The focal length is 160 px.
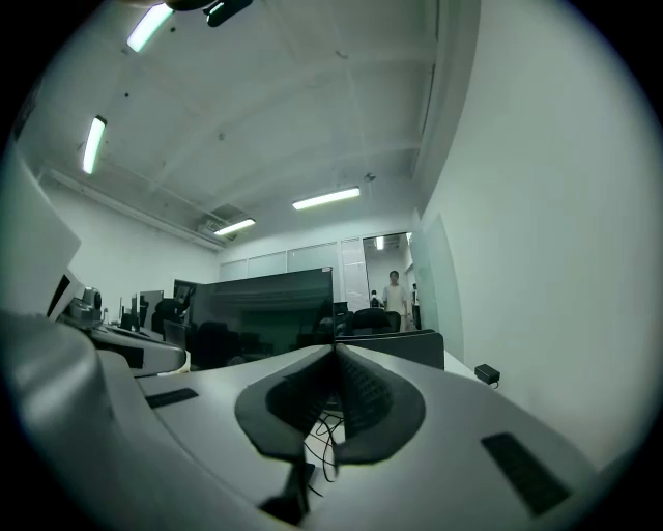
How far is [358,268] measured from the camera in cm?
341.5

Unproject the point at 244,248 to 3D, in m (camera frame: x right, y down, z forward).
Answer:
(-2.663, -0.519, 4.367)

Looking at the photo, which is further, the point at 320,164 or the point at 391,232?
the point at 391,232

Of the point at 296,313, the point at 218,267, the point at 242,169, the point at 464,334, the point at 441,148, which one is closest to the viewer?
the point at 296,313

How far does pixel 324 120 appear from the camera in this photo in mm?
2168

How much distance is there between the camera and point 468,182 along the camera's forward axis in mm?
1264

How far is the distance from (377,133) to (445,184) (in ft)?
5.696

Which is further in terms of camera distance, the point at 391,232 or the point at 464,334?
the point at 391,232

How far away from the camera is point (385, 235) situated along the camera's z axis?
3.423m

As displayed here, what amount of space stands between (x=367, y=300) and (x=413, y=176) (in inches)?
128.99

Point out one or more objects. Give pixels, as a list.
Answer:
- person (394, 292)

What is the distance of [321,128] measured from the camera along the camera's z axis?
230.3cm

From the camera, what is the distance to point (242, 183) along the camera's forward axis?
3239 mm

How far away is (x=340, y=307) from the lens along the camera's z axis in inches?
98.31

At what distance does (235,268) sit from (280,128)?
3897mm

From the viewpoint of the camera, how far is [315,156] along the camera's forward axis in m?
2.832

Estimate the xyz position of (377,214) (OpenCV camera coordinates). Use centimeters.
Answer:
(106.5, -122.7, 356.4)

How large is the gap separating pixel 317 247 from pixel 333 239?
0.429 meters
